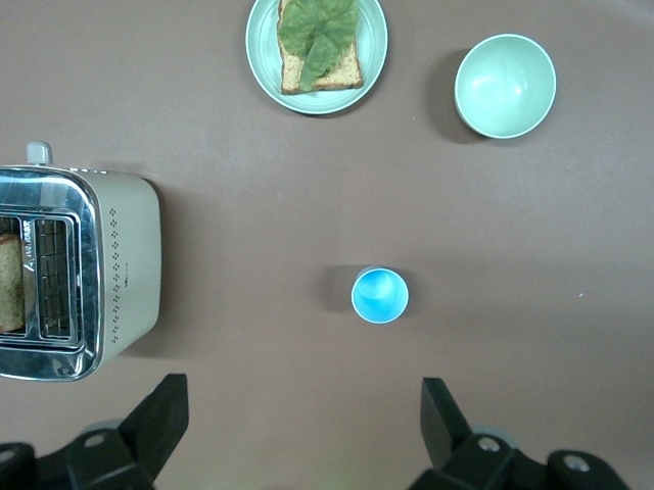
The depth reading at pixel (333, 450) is 66.4 cm.
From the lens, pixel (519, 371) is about 64.0 cm away.
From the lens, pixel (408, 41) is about 57.4 cm away.
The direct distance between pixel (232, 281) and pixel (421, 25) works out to 47.7 cm.
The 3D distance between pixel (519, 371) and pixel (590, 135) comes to 38.2 cm.
